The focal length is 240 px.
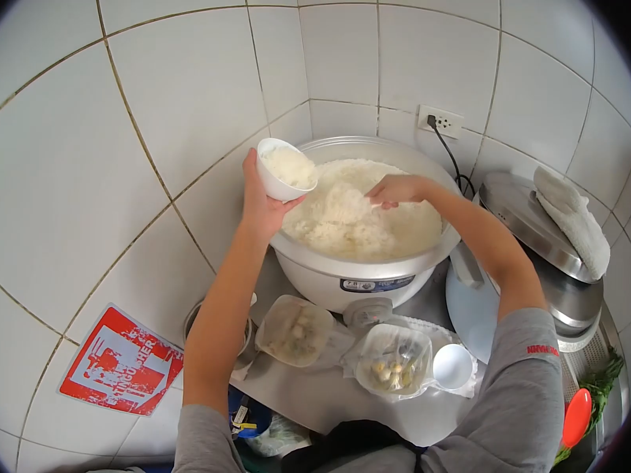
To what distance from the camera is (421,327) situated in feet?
1.756

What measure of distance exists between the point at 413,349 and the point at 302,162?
0.437 meters

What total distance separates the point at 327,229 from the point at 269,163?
0.176 m

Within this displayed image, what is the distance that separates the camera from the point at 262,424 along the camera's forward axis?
1.741ft

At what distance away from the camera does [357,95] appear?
945 millimetres

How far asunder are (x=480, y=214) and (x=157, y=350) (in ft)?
2.095

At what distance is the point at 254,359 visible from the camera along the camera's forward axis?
0.510 metres

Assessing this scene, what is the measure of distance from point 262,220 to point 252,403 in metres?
0.533

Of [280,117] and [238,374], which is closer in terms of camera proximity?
[238,374]

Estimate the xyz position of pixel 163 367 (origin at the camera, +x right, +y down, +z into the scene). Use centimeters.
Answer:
(-34.3, 30.0, 41.3)

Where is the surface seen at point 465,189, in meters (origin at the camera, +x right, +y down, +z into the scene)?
(0.462, -0.146, 0.630)

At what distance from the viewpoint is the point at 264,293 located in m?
0.729

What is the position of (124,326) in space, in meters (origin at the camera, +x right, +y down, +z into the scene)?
(-0.339, 0.160, 0.309)

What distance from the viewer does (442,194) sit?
0.339m

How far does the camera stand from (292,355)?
1.523 ft

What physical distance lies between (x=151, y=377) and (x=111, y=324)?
0.199 meters

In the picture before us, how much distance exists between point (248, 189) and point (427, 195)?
11.03 inches

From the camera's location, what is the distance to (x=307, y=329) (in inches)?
19.91

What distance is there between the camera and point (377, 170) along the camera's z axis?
0.624 m
